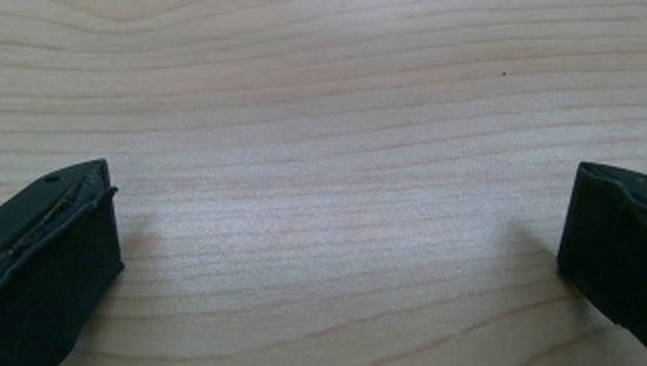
Question: Tell me the distance from the viewpoint to the point at (x=637, y=317). A rough figure will do. Reply in plain English.
Answer: Relative to the camera, the point at (x=637, y=317) sits at a depth of 7 centimeters.

Question: Tell me the distance from the viewpoint to the point at (x=259, y=256). A rough figure will do. Reply in plain English.
Answer: Relative to the camera, the point at (x=259, y=256) sits at a depth of 10 centimeters.

Question: Tell me the distance from the viewpoint to the point at (x=146, y=96). A rough figure will do. Reply in plain English.
Answer: Relative to the camera, the point at (x=146, y=96) sits at a depth of 11 centimeters.

Question: Tell me the distance from the viewpoint to the point at (x=196, y=360). A rough figure will do. Reply in plain English.
Answer: Relative to the camera, the point at (x=196, y=360) sits at a depth of 9 centimeters.

Question: Tell me the distance from the viewpoint to the point at (x=500, y=285). A rough figure will do. Reply in plain English.
Answer: Relative to the camera, the point at (x=500, y=285) sits at a depth of 10 centimeters.

Question: Tell me the distance from the viewpoint to the point at (x=123, y=323). A rough figure will do. Reply in plain English.
Answer: Relative to the camera, the point at (x=123, y=323) sits at a depth of 9 centimeters.

Question: Distance, the point at (x=500, y=285) to the point at (x=146, y=96)? A rough figure will do. Reply in plain English.
Answer: The distance separating the point at (x=500, y=285) and the point at (x=146, y=96) is roughly 9 centimeters.

Question: For this image, determine the depth of the point at (x=86, y=98). A rough figure will do. Reply in plain English.
Answer: From the look of it, the point at (x=86, y=98) is 11 centimeters from the camera.

